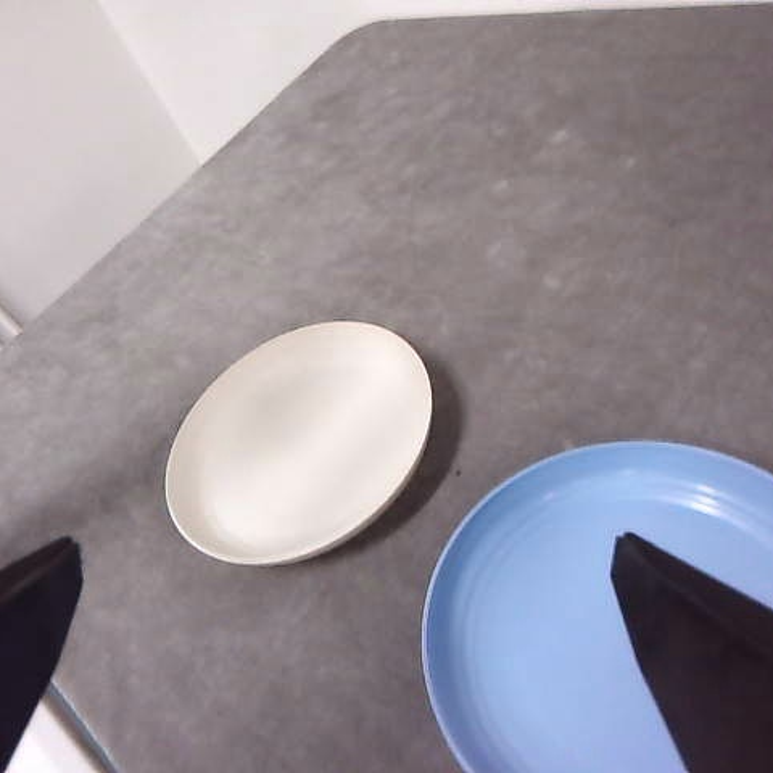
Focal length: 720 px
To pick up the white plate at [303, 440], how wide is it across?
=> 19.6 cm
Distance from camera: which is greater, the white plate at [303, 440] or the blue plate at [545, 612]?
=> The white plate
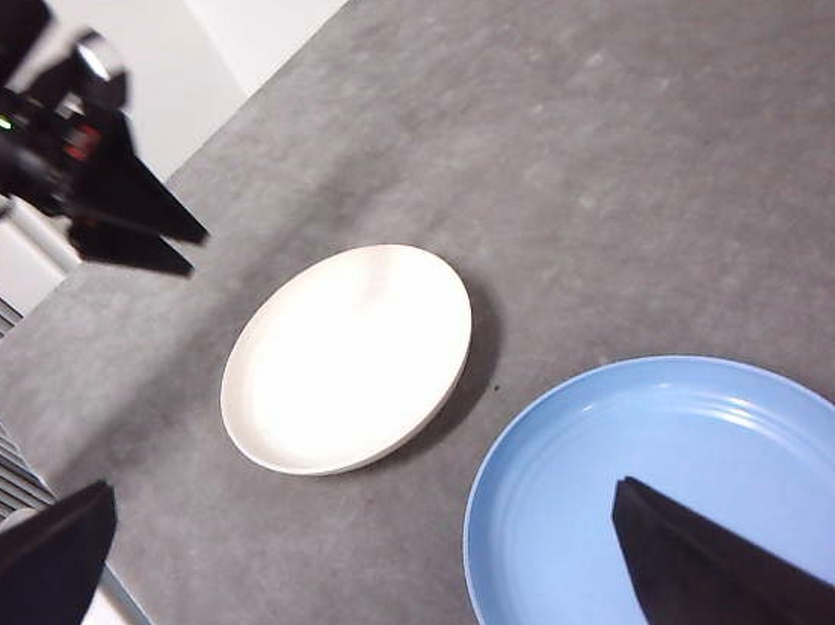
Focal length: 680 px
Distance from camera: which is greater, the white plate at [351, 360] or the blue plate at [576, 498]?
=> The white plate
